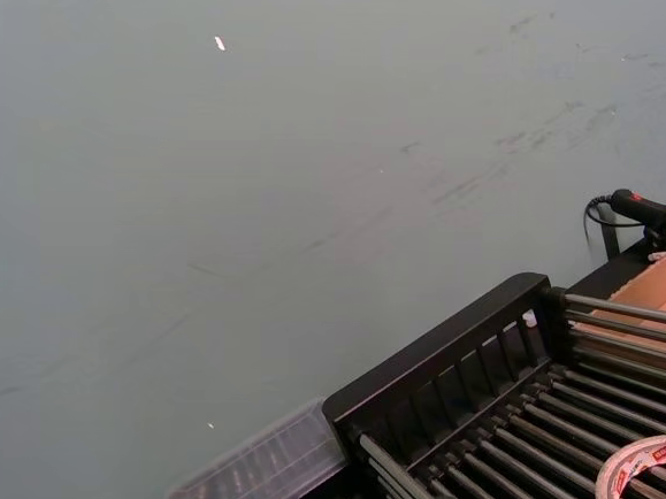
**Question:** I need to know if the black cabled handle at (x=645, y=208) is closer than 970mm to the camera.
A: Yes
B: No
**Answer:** A

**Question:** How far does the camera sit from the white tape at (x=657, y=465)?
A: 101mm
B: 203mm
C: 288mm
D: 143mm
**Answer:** C

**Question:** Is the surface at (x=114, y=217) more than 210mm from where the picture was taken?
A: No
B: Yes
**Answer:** B

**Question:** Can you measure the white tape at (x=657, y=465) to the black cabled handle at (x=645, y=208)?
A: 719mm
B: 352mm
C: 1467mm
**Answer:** B

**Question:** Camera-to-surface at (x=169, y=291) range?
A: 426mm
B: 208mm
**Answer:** A

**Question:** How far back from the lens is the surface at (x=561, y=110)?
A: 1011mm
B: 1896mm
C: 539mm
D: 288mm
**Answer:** C

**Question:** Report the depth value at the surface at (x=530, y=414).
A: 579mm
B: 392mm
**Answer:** B

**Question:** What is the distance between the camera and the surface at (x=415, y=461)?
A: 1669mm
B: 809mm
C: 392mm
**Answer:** C

